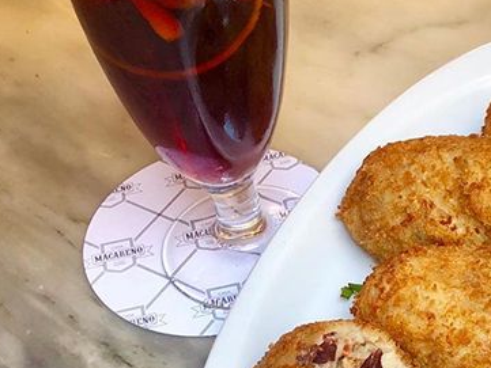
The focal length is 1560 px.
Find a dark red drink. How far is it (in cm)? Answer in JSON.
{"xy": [191, 15], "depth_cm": 43.4}
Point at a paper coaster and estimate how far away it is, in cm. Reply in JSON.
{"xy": [146, 236], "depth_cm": 52.8}
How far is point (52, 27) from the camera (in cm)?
61.7
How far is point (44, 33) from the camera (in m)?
0.615
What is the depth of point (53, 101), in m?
0.585
